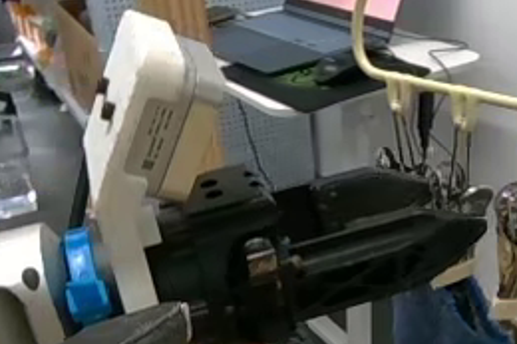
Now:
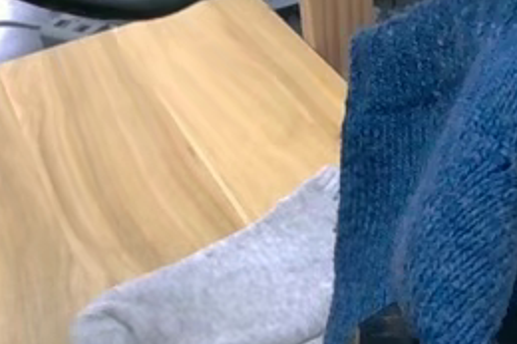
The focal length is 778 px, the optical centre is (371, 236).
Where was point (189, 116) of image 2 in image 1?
out of view
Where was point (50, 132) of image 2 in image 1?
out of view
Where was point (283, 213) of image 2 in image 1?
out of view
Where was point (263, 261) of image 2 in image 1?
out of view
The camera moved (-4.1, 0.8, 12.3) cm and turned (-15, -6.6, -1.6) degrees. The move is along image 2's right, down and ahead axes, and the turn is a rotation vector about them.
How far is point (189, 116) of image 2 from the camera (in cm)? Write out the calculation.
Match in image 1: out of view, so can't triangulate
Depth ≈ 46.0 cm
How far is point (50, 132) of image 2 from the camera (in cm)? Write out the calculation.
Match in image 1: out of view, so can't triangulate
Depth ≈ 45.7 cm
